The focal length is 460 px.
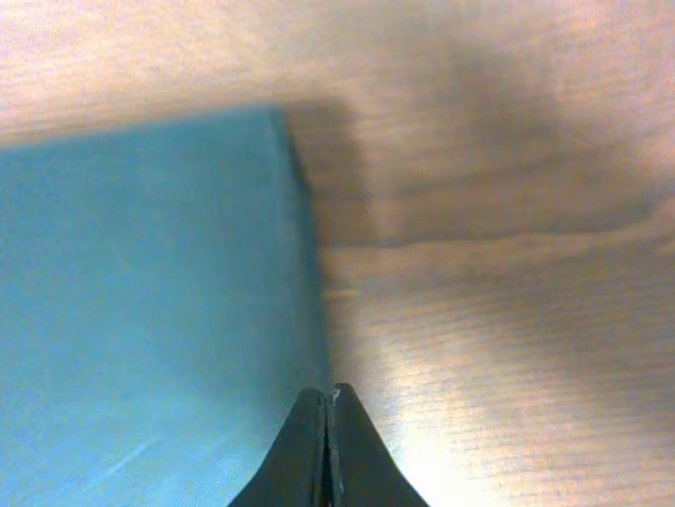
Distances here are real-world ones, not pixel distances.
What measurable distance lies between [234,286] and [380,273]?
0.07 meters

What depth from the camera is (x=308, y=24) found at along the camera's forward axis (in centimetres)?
25.0

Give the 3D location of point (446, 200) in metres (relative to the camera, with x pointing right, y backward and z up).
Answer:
(0.053, -0.224, 0.026)

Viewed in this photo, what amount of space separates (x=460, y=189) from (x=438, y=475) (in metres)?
0.13

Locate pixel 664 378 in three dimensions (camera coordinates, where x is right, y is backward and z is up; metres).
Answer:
(0.142, -0.200, -0.054)

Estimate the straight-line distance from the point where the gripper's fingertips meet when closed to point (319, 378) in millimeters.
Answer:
118

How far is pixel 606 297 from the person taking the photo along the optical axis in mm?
209

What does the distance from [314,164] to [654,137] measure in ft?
0.54

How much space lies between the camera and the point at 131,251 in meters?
0.23

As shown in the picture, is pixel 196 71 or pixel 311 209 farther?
pixel 196 71

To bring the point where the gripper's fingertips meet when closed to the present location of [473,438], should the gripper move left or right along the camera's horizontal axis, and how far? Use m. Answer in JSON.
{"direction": "right", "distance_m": 0.062}

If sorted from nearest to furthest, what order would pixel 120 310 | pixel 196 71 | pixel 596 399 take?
pixel 596 399, pixel 120 310, pixel 196 71

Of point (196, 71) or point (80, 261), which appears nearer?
point (80, 261)

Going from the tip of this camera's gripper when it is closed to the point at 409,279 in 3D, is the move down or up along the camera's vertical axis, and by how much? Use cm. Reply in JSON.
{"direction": "up", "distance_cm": 2.2}

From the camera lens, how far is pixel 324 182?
0.756 feet

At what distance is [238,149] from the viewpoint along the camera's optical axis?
23.5 centimetres

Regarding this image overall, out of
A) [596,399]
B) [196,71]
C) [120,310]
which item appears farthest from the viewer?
[196,71]

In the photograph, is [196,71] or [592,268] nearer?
[592,268]

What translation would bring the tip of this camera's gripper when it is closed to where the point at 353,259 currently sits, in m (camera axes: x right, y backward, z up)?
(0.011, -0.126, 0.031)

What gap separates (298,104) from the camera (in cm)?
24.0

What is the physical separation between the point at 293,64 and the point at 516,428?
0.21 meters

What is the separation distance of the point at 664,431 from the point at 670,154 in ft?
0.42

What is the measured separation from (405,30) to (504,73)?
0.06 m

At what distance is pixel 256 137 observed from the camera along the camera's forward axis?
236mm

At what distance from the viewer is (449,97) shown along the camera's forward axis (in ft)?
0.77

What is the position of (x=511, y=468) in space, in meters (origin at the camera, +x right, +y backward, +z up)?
(0.075, -0.197, -0.092)

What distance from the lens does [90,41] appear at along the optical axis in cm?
26.0
